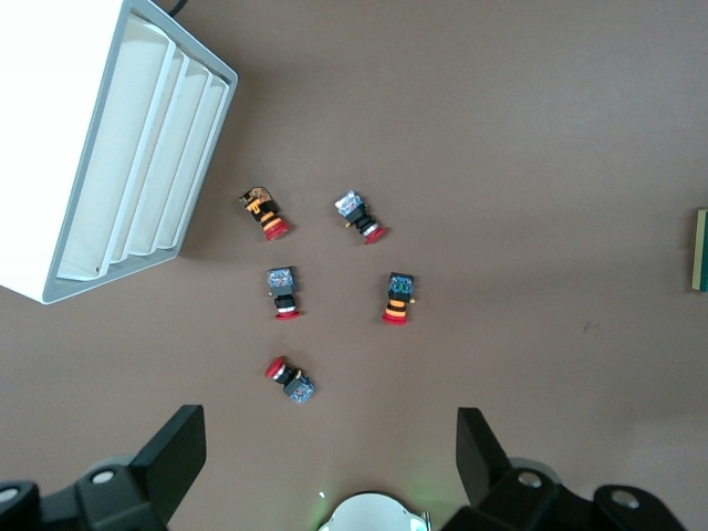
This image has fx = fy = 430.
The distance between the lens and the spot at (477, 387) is 0.697 meters.
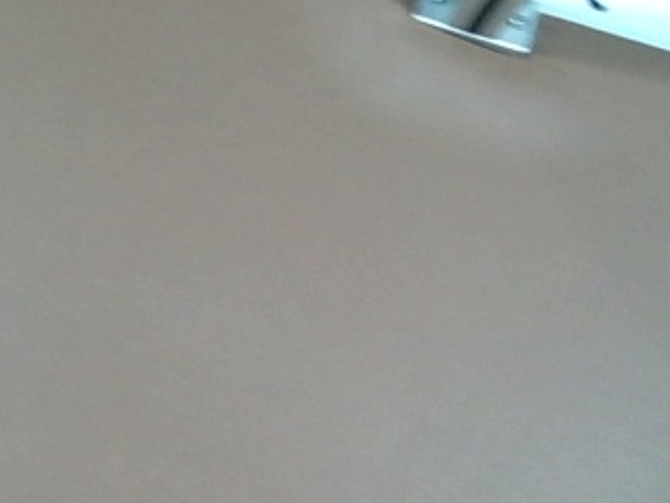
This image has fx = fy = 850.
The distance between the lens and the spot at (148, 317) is 0.530 meters.
